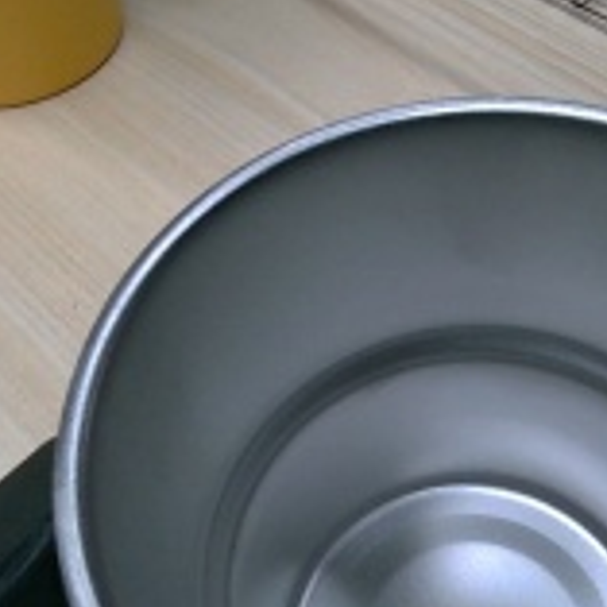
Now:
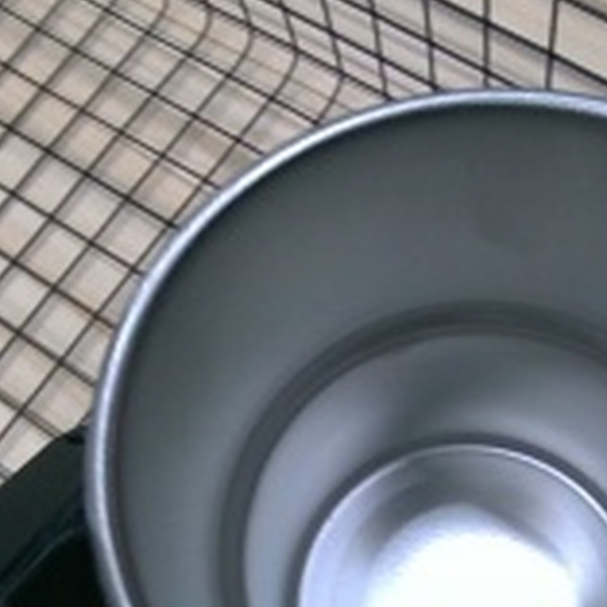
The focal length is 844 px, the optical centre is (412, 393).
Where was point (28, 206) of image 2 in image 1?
out of view
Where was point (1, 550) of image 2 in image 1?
on the gripper
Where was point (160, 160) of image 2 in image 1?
out of view
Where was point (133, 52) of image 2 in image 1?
out of view
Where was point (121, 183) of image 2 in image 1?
out of view
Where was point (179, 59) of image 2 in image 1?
out of view
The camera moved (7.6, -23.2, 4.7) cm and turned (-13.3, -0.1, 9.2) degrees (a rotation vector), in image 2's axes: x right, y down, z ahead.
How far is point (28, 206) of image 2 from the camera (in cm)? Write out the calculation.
Match in image 1: out of view, so can't triangulate
Depth by eye ≈ 19.3 cm
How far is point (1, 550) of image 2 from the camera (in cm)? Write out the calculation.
Match in image 1: it moves with the camera, so can't triangulate
Depth by eye ≈ 6.6 cm
